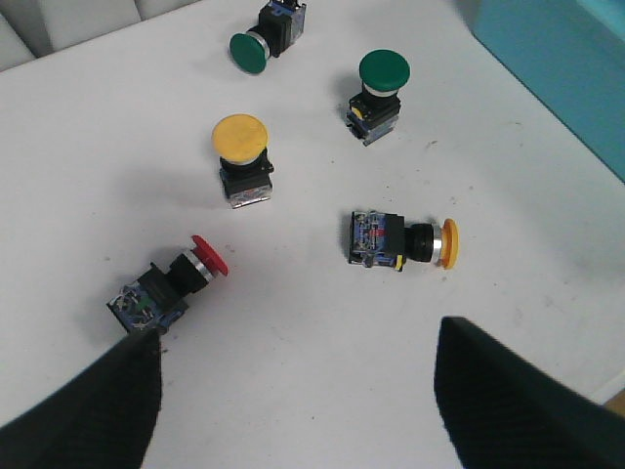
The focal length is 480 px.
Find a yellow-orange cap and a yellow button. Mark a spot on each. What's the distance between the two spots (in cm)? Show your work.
Yellow-orange cap: at (450, 248), depth ≈ 34.2 cm
Yellow button: at (239, 137), depth ≈ 32.1 cm
Difference across the image ≈ 16.6 cm
Depth difference = 34.2 - 32.1 = 2.1 cm
Straight-line distance = sqrt(difference across the image^2 + depth difference^2) = sqrt(16.6^2 + 2.1^2) = 16.7 cm
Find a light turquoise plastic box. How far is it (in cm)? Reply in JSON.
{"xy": [562, 46], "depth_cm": 39.0}
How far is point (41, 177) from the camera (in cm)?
38.1
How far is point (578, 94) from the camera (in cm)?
40.1
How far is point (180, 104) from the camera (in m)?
0.417
